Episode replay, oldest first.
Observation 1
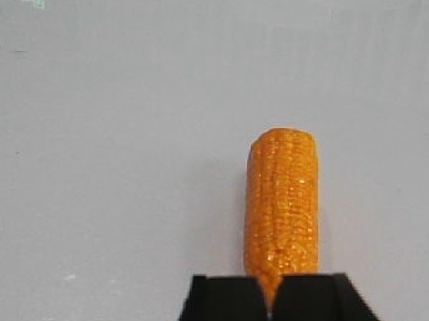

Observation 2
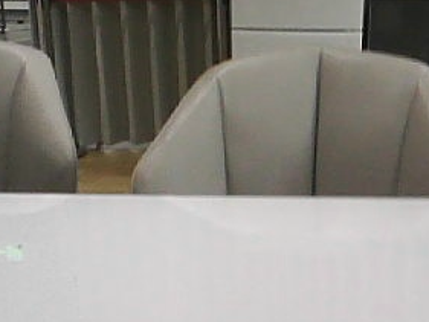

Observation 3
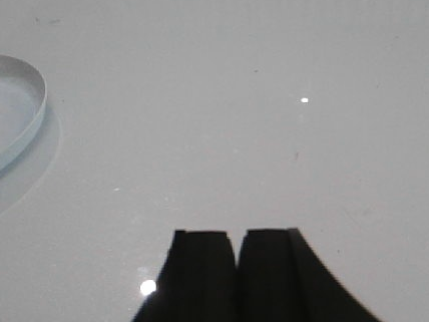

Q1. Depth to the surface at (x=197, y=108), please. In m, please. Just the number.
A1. 0.389

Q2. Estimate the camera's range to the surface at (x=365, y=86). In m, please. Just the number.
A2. 0.392

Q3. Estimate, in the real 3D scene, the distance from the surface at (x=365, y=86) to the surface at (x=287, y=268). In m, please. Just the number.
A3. 0.328

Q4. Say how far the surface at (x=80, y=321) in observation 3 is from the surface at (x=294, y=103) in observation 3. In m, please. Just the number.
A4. 0.218

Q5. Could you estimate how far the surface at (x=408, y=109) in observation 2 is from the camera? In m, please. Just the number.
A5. 1.027

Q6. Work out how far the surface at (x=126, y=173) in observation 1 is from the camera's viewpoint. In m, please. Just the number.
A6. 0.407

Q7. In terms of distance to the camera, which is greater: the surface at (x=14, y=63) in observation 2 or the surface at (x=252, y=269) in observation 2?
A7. surface at (x=14, y=63) in observation 2

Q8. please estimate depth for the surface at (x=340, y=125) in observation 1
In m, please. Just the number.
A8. 0.473

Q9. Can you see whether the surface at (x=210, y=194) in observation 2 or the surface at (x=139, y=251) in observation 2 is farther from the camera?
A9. surface at (x=210, y=194) in observation 2

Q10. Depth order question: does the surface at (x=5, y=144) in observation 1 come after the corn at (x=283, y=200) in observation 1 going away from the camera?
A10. yes

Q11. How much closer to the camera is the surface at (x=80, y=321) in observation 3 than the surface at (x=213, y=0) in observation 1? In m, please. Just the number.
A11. 0.424

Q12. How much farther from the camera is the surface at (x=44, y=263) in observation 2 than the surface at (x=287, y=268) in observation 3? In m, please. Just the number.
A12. 0.649

